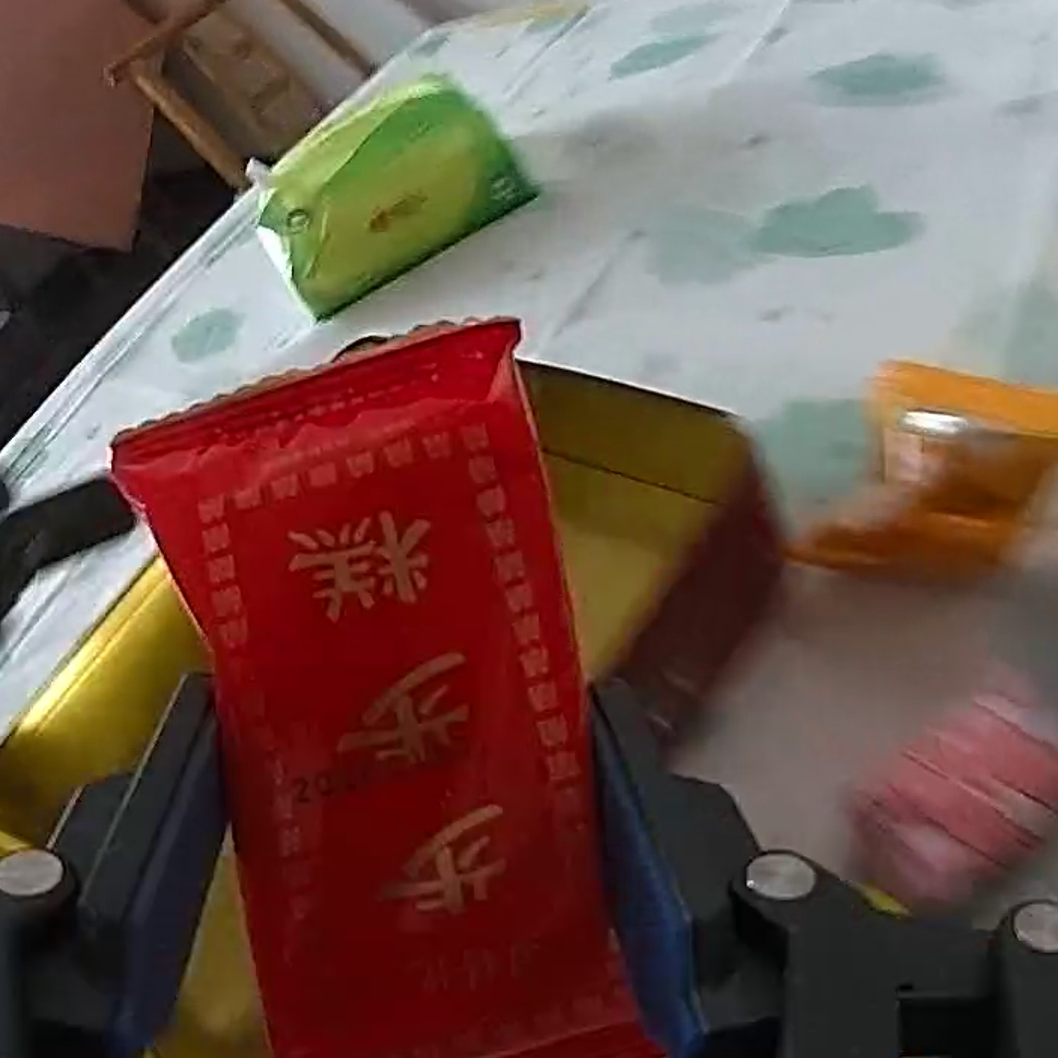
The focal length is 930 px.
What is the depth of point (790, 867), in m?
0.07
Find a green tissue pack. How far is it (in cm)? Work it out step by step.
Position in the image: (414, 169)
Edges: (271, 250), (491, 123)
Apparent span = √((491 - 271)² + (250 - 123)²) = 254 px
Real span ≈ 12.9 cm
Distance = focal length · real span / apparent span = 930 · 12.9 / 254 = 47.2 cm
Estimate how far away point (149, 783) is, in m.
0.09
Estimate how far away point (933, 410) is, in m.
0.21
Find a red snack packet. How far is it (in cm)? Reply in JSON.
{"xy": [346, 522], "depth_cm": 11.5}
